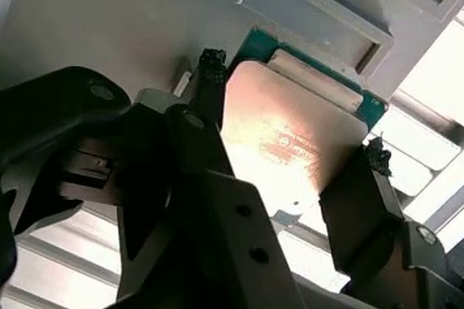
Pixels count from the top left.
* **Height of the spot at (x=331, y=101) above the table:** 6.2 cm
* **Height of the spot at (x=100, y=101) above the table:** 9.6 cm
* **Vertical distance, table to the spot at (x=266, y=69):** 6.3 cm
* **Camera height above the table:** 18.7 cm
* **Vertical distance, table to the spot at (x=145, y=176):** 10.0 cm
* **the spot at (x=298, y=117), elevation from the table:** 6.4 cm
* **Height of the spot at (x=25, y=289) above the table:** 0.0 cm
